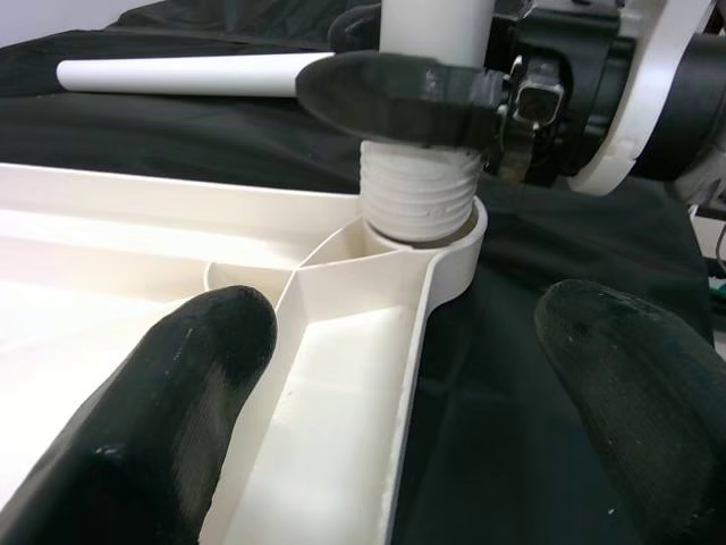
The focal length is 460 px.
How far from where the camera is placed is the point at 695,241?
0.27 meters

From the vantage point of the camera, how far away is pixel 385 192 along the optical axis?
0.18 m

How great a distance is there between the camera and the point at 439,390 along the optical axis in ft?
0.65

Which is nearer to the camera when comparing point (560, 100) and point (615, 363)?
point (615, 363)

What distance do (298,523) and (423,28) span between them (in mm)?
160

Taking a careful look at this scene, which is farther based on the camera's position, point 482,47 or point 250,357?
point 482,47

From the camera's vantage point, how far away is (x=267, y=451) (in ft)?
0.54

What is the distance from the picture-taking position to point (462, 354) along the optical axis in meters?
0.21

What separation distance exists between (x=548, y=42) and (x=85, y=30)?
69.6 centimetres

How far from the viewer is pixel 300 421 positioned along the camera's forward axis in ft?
0.56

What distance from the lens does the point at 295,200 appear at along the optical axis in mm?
221

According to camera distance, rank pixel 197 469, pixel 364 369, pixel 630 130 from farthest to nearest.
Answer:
pixel 364 369, pixel 630 130, pixel 197 469

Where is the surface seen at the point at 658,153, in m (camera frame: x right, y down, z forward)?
(0.086, -0.036, 0.136)

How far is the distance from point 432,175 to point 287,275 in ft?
0.24

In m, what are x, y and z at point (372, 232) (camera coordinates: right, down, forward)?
(0.002, -0.018, 0.199)

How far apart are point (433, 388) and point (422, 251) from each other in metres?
0.06

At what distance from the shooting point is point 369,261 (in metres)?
0.19
